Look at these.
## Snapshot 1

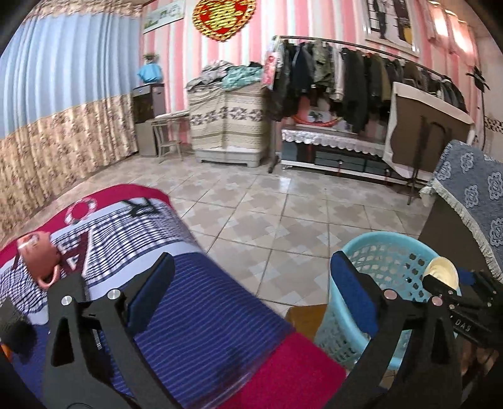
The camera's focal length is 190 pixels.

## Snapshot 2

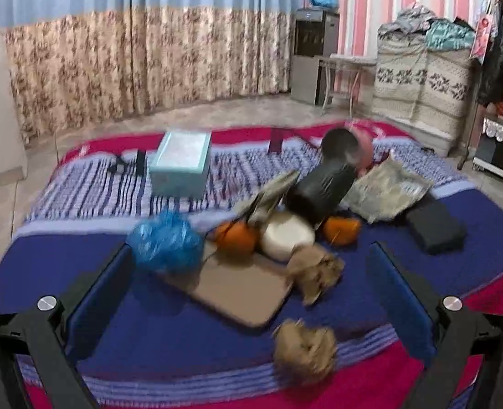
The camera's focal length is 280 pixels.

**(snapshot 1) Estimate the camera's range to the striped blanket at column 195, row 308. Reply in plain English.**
Approximately 0.18 m.

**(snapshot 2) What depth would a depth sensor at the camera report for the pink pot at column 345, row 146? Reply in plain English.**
I'd say 0.41 m.

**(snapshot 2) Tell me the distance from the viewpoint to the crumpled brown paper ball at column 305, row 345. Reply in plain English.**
About 0.17 m from the camera.

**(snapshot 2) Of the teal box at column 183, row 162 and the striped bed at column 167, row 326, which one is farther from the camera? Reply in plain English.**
That's the teal box.

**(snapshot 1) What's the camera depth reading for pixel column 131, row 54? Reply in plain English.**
Roughly 1.79 m from the viewpoint.

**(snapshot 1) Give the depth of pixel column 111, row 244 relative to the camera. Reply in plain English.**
It's 0.24 m away.

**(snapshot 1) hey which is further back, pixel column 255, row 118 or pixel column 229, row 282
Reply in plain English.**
Pixel column 255, row 118.

